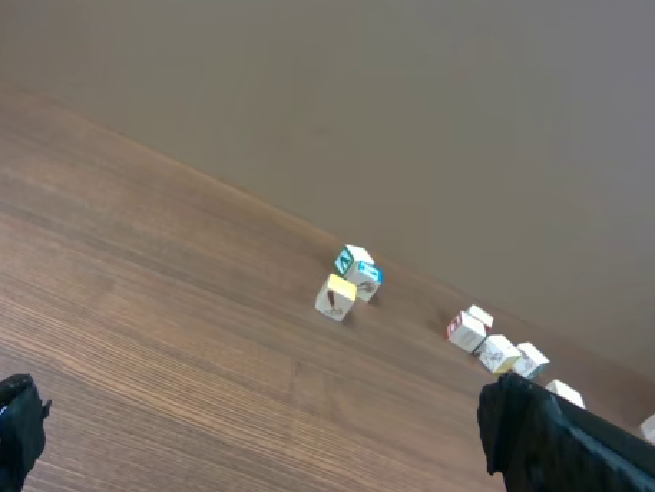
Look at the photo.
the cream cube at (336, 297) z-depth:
463 mm
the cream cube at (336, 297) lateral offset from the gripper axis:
Right: 67 mm
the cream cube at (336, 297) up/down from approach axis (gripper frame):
Down: 187 mm
